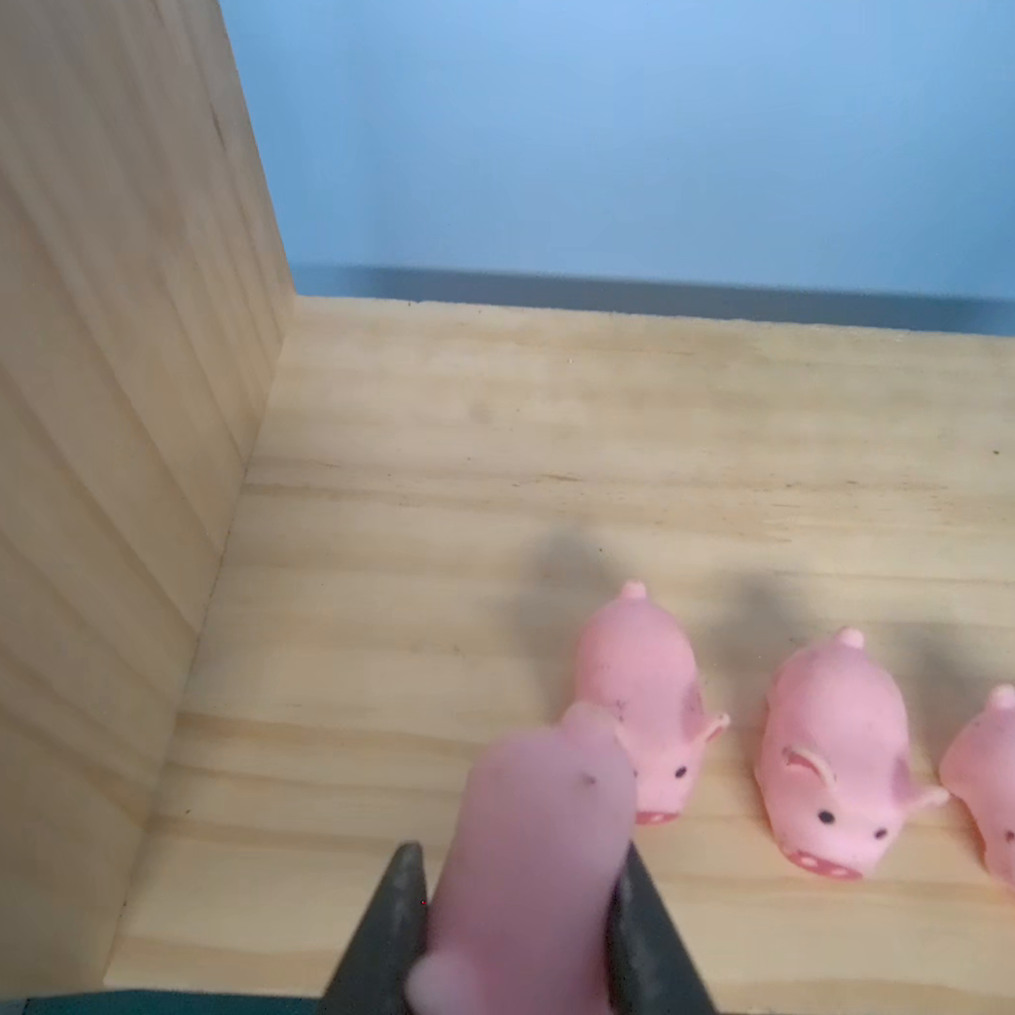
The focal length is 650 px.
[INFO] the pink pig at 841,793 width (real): 1.4 inches
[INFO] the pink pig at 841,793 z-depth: 5.5 inches
